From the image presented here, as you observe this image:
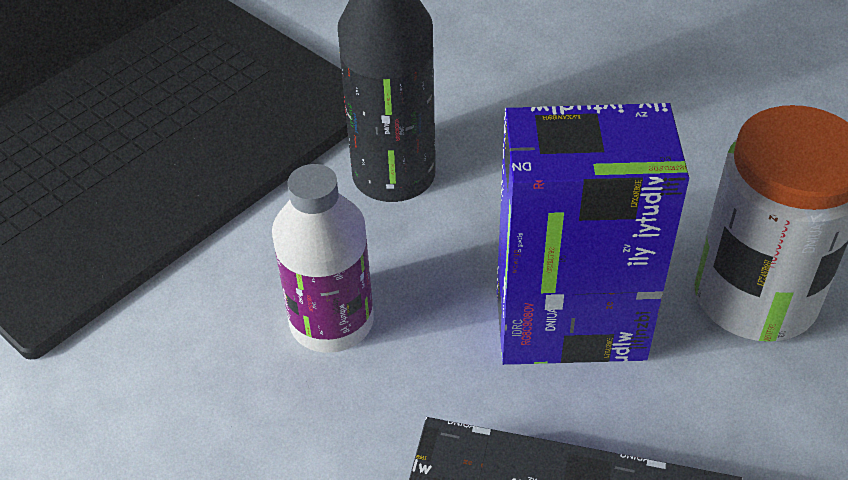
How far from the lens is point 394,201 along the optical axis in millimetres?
832

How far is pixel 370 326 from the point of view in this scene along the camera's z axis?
0.751 metres

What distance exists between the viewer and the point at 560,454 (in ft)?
2.110

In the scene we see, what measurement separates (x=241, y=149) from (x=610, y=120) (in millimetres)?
340

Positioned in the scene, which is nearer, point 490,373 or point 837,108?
point 490,373

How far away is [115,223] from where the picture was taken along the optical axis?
80.8 centimetres

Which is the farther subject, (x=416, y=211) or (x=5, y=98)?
(x=5, y=98)

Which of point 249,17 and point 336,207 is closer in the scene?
point 336,207

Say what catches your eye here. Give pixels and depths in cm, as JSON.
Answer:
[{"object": "box", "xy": [586, 230], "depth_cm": 63.0}, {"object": "bottle", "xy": [323, 262], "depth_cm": 67.0}]

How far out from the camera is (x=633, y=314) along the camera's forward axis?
2.267 ft

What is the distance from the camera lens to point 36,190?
2.726 feet

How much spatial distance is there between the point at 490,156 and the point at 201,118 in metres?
0.237

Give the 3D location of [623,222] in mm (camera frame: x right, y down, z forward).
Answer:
(115, -10, 625)

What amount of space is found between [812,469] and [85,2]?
26.72 inches

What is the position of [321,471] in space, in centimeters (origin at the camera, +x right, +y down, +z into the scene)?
(-6.4, 14.5, 68.0)

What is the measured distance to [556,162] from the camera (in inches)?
23.94

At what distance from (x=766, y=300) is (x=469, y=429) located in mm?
213

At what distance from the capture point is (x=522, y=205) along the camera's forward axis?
2.010 feet
